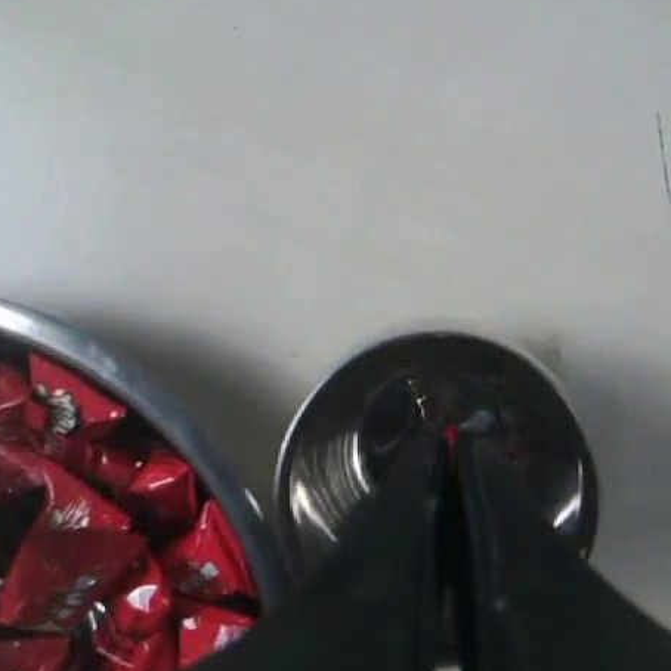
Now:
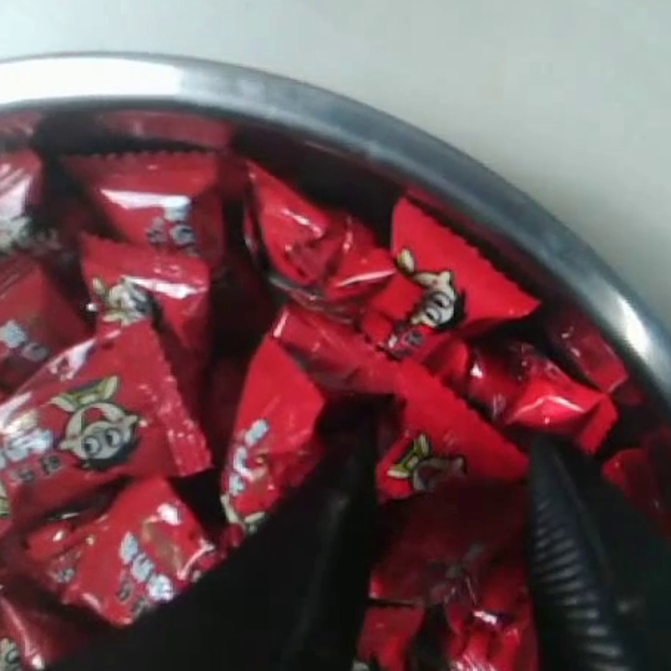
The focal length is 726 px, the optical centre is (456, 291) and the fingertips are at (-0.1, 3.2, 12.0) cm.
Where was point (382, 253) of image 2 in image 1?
[25, 387]
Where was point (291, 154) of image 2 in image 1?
out of view
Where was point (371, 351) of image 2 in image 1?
[34, 457]
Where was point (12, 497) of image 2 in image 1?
out of view
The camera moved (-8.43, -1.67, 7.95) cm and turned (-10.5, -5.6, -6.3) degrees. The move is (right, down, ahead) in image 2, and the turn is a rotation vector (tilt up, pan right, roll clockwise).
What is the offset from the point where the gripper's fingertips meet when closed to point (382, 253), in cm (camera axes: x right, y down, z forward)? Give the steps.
Same point in image 1: (25, 387)
Lens distortion: small
With the camera's turn undone = (25, 387) rotated by (10.5, 5.6, 6.3) degrees = (116, 210)
Disparity in x = 116 - 382 = -266 px
Pixels from centre = 116 - 456 = -340 px
Depth = (focal length × move right - pixels from centre × move ahead) / disparity = (726 × (-8.43) - (-340) × 7.95) / (-266) = (-6120.18 - (-2703)) / (-266) = -3417.18 / (-266) = 12.8 cm
Right of the camera = (x - centre x) × depth / focal length = (382 - 456) × 12.8 / 726 = -1.3 cm
Down from the camera = (y - centre y) × depth / focal length = (253 - 291) × 12.8 / 726 = -0.7 cm
Offset = (right, down, depth) - fingertips = (-1.3, -0.7, 12.8) - (-0.1, 3.2, 12.0) = (-1.2, -3.9, 0.8) cm
Would the fingertips close on that exact spot? no
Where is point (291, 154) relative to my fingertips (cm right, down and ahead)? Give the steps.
Same point in image 1: out of view, so can't triangulate
Depth ≈ 12.5 cm
Right of the camera = (x - centre x) × depth / focal length = (291 - 456) × 12.5 / 726 = -2.8 cm
Down from the camera = (y - centre y) × depth / focal length = (154 - 291) × 12.5 / 726 = -2.4 cm
Offset = (right, down, depth) - fingertips = (-2.8, -2.4, 12.5) - (-0.1, 3.2, 12.0) = (-2.7, -5.6, 0.5) cm
Would the fingertips close on that exact spot? no
